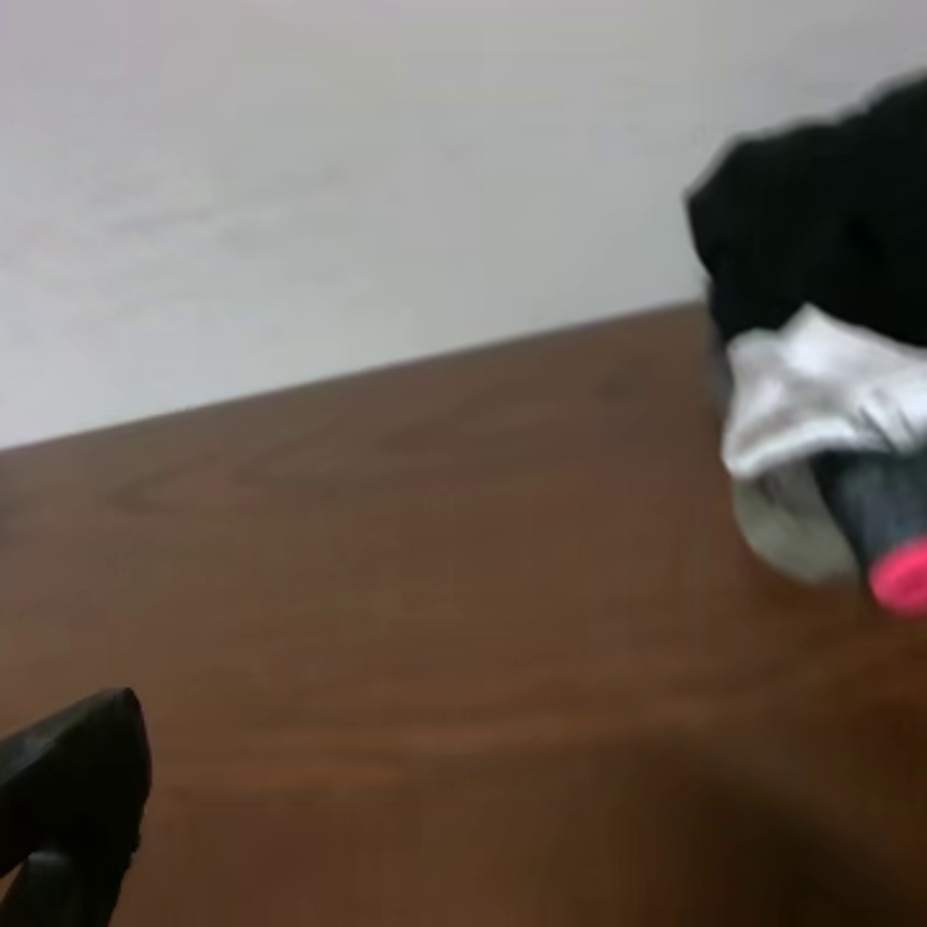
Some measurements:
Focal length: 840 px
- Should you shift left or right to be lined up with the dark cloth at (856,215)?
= right
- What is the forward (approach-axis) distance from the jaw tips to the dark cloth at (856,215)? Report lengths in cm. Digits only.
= 24.4
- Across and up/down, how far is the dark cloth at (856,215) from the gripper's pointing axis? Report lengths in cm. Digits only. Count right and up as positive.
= [10.7, 2.6]
